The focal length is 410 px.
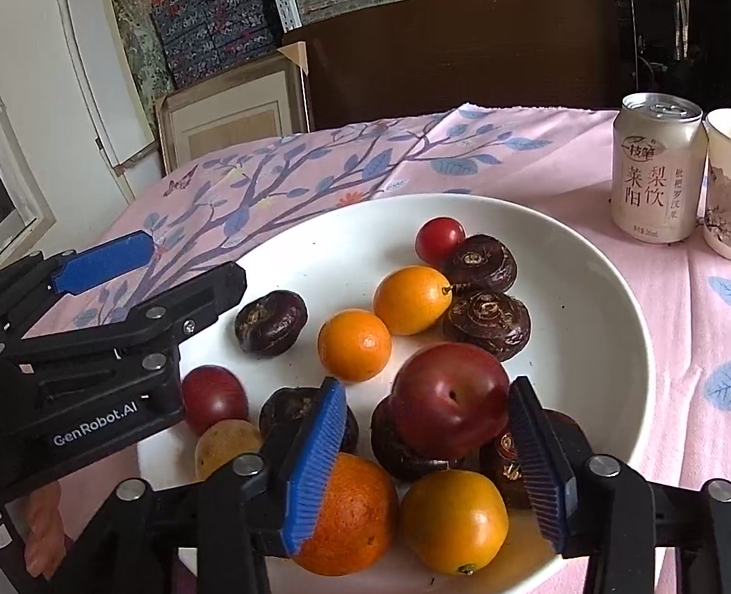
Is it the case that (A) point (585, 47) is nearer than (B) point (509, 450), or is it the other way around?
(B) point (509, 450)

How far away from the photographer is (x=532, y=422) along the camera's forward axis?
0.284 feet

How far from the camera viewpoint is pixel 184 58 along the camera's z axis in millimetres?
1255

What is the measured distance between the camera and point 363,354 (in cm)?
19.1

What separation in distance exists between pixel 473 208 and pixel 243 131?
1132 mm

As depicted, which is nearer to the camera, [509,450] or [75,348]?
[75,348]

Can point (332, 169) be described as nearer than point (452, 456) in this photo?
No

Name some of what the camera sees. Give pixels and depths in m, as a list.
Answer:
- drink can (658,168): 0.188 m

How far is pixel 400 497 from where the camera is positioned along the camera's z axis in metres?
0.143

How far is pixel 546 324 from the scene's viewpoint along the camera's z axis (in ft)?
0.655

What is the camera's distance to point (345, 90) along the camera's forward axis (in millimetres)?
1055

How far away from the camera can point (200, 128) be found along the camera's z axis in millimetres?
1240

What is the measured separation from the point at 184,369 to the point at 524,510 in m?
0.196

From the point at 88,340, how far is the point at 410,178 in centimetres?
31.1

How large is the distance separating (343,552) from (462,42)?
1.053m

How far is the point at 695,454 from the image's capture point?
0.125 metres

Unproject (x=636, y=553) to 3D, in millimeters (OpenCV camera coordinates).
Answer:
(39, 41, 44)

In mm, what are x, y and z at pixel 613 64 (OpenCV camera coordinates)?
(563, -552, 729)
